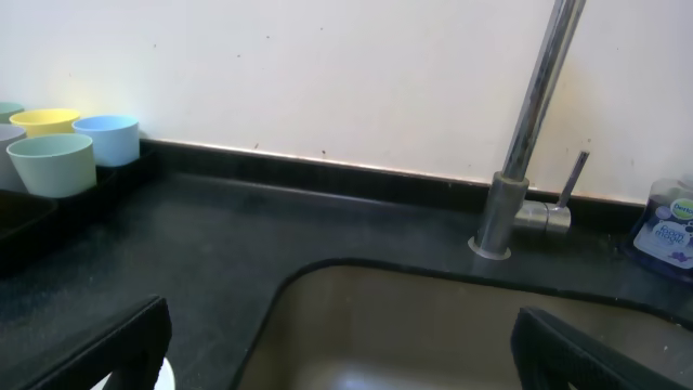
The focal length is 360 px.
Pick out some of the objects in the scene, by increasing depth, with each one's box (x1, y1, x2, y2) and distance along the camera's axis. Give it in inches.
sink basin: [236, 265, 693, 390], 12.2 in
black tray: [0, 145, 159, 275], 13.0 in
plastic cup: [6, 134, 96, 198], 14.5 in
metal faucet: [469, 0, 589, 260], 15.0 in
purple soap bottle: [624, 174, 693, 285], 15.8 in
plastic cup: [10, 108, 79, 138], 17.8 in
plastic cup: [73, 115, 140, 167], 17.8 in

